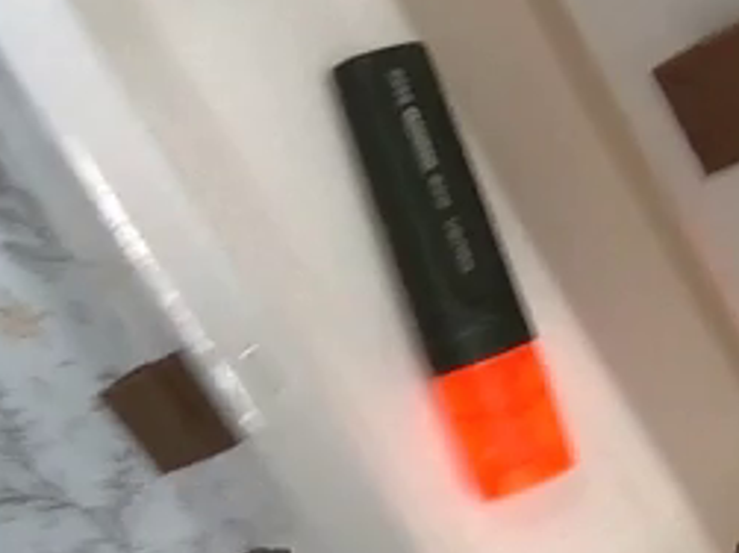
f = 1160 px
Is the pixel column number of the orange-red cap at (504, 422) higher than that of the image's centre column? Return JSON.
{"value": "yes"}

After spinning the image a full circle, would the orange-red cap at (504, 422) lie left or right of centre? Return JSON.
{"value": "right"}

